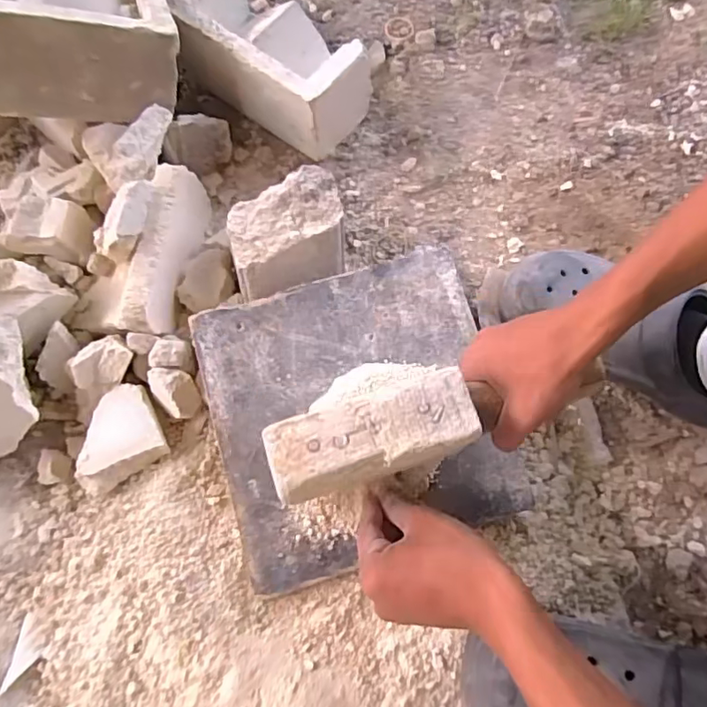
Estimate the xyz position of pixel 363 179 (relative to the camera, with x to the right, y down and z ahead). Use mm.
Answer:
(14, -201, 639)

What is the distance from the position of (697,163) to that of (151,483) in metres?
0.664

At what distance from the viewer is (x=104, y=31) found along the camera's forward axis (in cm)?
51.4

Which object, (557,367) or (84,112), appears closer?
(557,367)

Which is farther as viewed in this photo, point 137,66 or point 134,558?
point 137,66

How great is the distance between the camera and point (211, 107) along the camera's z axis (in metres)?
0.679

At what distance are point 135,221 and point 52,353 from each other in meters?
0.147

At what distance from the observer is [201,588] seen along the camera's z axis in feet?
1.497

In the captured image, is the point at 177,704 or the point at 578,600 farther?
the point at 578,600

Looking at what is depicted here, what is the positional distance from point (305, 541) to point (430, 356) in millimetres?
187

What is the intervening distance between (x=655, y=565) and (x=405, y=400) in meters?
0.328

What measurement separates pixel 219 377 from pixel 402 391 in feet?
0.629

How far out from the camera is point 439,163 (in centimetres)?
64.0

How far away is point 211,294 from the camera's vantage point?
56.1cm

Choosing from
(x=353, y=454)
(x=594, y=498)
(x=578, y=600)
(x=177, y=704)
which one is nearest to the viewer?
(x=353, y=454)

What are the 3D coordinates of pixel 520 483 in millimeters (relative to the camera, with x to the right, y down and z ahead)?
(143, 110, 461)

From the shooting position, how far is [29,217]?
1.831 feet

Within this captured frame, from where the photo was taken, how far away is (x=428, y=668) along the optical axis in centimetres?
43.2

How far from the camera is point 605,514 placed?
0.514 m

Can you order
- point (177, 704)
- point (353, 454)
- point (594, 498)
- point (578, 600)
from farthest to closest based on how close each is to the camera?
point (594, 498) > point (578, 600) > point (177, 704) > point (353, 454)

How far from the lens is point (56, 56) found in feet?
1.700

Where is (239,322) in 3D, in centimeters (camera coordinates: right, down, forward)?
(-9.8, -2.8, 49.6)

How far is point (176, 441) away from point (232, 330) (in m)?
0.121
